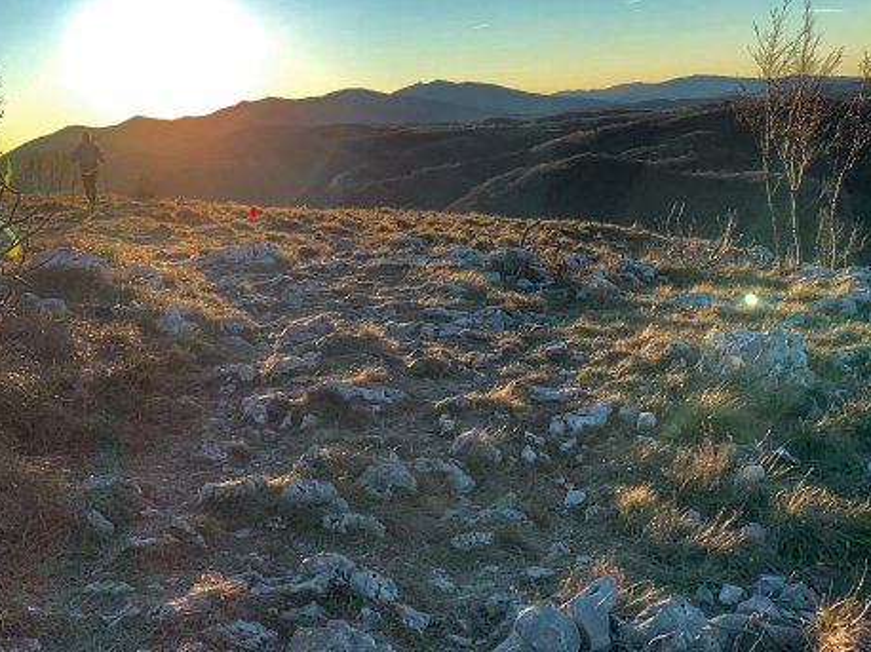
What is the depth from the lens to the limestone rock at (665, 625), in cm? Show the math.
Edge pixels: (624, 632), (704, 613)
Actual size parallel to the image plane ≈ 39.1 cm
Size in the image = √((704 − 624)² + (632 − 613)²) = 82 px
Focal length ≈ 790 px
Depth = focal length × actual size ÷ size in the image = 790 × 39.1 ÷ 82 = 376.7 cm
